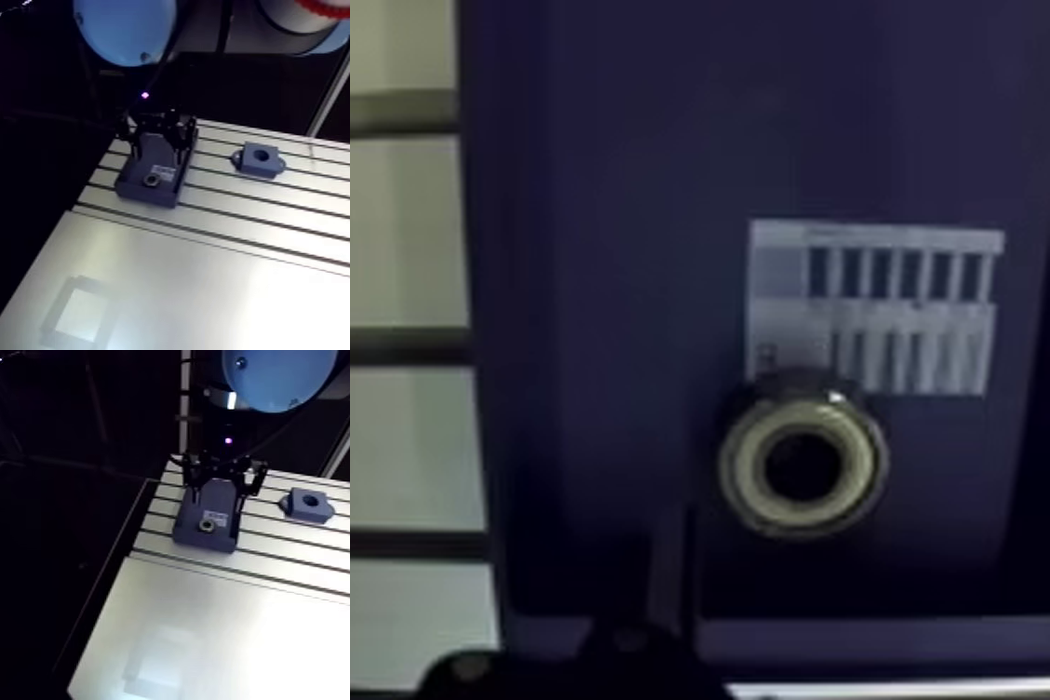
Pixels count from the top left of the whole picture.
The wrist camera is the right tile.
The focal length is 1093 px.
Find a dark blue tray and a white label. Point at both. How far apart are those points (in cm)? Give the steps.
Dark blue tray: at (653, 162), depth ≈ 20.0 cm
White label: at (872, 306), depth ≈ 21.3 cm
Offset in the image plane ≈ 5.0 cm
Depth offset = 21.3 - 20.0 = 1.3 cm
Straight-line distance = sqrt(offset in the image plane^2 + depth offset^2) = sqrt(5.0^2 + 1.3^2) = 5.2 cm
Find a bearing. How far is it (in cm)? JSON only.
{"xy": [802, 457], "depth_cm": 22.3}
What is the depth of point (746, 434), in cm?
21.5
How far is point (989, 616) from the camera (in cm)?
22.4
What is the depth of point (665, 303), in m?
0.213
